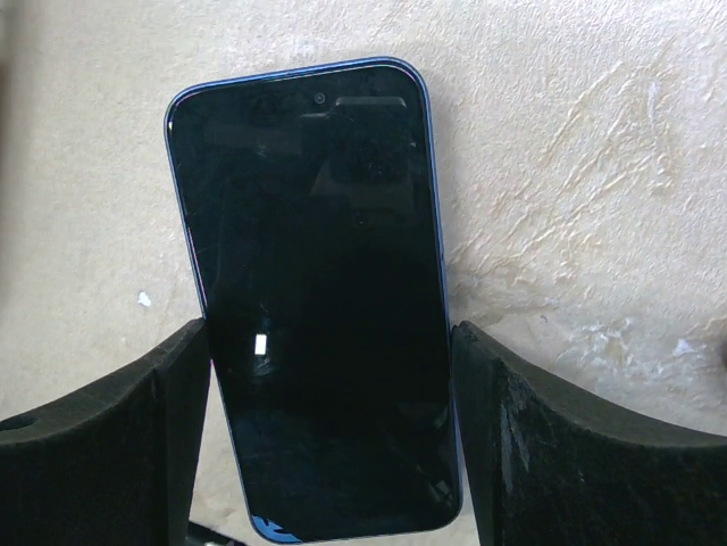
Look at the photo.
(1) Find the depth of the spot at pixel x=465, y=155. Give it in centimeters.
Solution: 14.4 centimeters
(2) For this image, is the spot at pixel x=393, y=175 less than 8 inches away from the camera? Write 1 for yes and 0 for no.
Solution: 1
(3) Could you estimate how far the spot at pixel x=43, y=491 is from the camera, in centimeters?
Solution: 5.9 centimeters
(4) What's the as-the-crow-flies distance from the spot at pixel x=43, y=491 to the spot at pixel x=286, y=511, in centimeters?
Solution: 11.4 centimeters
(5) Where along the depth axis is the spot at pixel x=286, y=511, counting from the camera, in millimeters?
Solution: 160 millimeters
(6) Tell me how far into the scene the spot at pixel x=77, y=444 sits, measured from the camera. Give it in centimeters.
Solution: 6.7 centimeters
